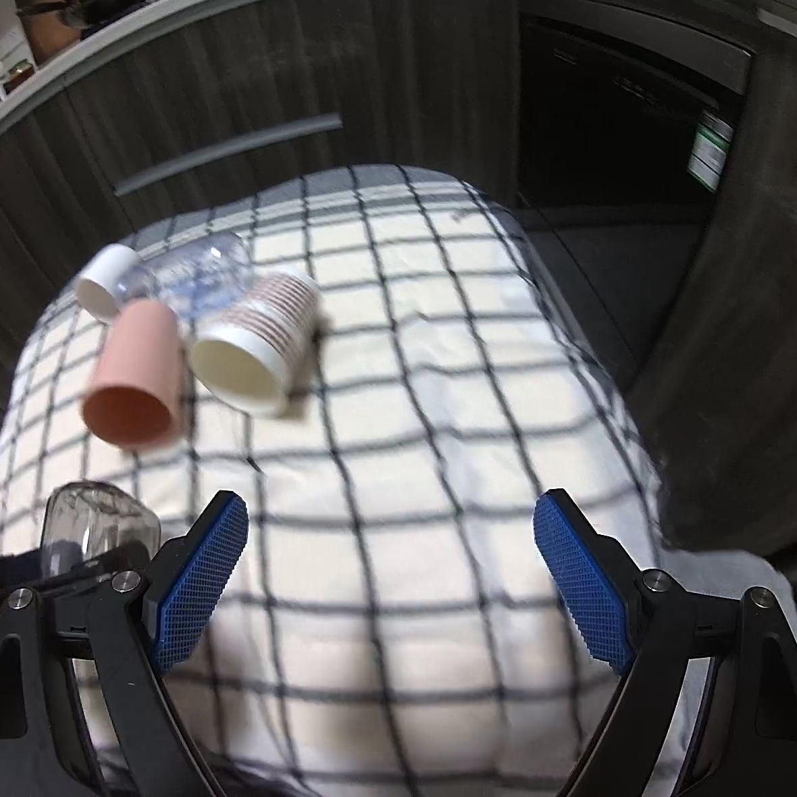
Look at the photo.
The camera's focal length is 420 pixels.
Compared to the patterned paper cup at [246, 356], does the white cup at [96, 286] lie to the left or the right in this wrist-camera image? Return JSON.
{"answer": "left"}
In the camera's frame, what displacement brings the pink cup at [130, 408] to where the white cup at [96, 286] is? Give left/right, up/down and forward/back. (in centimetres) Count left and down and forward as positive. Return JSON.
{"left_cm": 9.3, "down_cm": -11.5, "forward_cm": 5.8}
